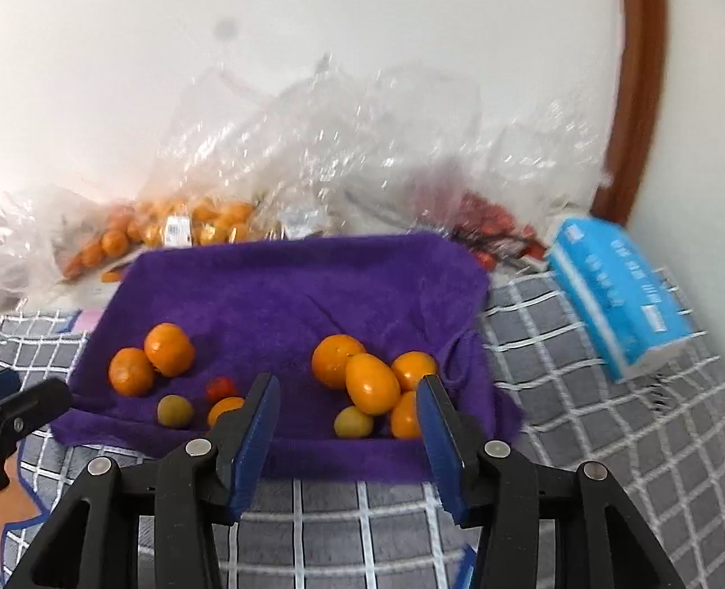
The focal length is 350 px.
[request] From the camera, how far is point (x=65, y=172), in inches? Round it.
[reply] 15 in
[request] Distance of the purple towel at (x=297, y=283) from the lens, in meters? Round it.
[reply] 0.33 m
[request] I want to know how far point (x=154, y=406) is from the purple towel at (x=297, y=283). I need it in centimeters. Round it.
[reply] 18 cm
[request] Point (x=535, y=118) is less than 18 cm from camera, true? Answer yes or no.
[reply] No
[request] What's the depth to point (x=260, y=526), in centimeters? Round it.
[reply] 18 cm
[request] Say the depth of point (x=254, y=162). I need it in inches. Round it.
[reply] 14 in
